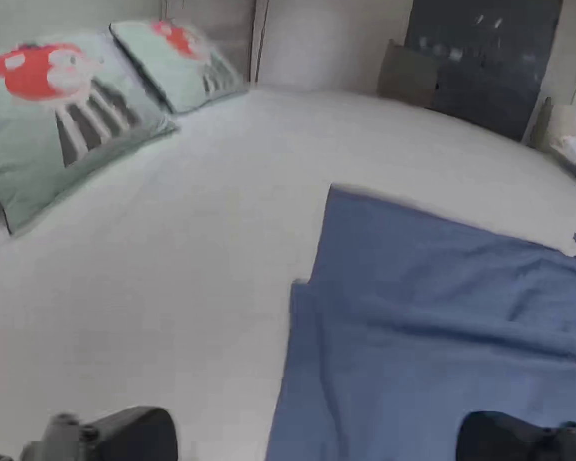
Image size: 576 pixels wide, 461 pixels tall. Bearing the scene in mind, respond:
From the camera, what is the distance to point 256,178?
15.94 inches

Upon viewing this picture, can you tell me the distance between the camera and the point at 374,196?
381 millimetres

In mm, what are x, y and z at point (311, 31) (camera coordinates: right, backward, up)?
(151, -2175, 1800)

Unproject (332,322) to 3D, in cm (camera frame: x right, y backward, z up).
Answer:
(3.4, -20.9, -7.1)

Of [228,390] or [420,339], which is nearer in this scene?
[228,390]

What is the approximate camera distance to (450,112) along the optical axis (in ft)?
7.672

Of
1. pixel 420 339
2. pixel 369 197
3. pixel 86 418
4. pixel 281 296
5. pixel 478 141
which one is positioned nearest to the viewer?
pixel 86 418

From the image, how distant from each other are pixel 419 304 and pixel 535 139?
125.07 inches

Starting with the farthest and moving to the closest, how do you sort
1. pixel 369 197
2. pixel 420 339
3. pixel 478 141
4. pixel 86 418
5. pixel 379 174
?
pixel 478 141
pixel 379 174
pixel 369 197
pixel 420 339
pixel 86 418

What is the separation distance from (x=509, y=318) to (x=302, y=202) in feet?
0.887

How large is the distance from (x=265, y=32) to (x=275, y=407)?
2.867m

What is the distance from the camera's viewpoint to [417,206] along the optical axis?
369 millimetres

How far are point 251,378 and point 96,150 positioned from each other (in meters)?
0.443

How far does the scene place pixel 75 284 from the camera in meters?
0.231

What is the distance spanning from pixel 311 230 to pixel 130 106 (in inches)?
17.21

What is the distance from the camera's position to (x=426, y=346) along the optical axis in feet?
0.622

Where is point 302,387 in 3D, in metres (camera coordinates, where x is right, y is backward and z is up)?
(0.008, -0.167, -0.103)

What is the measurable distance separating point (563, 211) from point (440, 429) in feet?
2.265

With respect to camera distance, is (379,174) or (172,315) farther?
(379,174)

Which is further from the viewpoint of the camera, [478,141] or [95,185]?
[478,141]

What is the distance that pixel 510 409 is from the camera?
14.0 cm

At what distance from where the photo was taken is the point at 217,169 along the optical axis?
1.401 feet

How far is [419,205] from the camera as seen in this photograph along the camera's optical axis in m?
0.372
